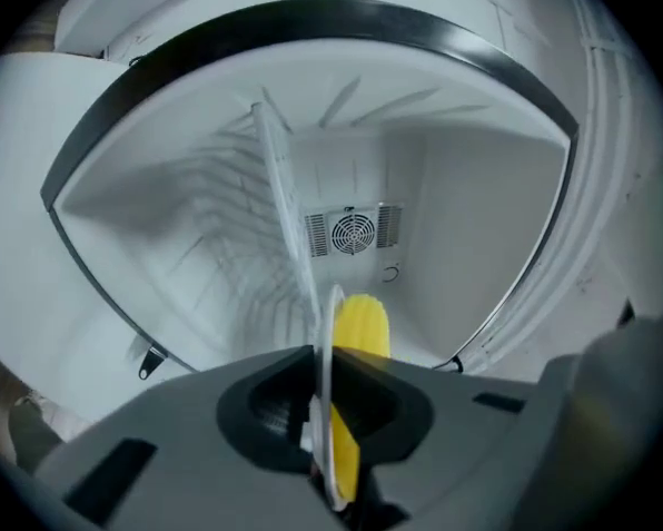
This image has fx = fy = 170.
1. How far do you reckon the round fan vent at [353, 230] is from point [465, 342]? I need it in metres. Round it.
~0.27 metres
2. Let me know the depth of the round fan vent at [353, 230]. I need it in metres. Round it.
~0.30 metres
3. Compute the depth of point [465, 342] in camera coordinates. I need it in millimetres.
~217 millimetres
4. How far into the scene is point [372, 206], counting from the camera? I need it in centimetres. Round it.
~28 centimetres
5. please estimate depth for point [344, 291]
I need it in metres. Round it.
~0.41 metres
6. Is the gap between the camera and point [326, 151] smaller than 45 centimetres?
yep
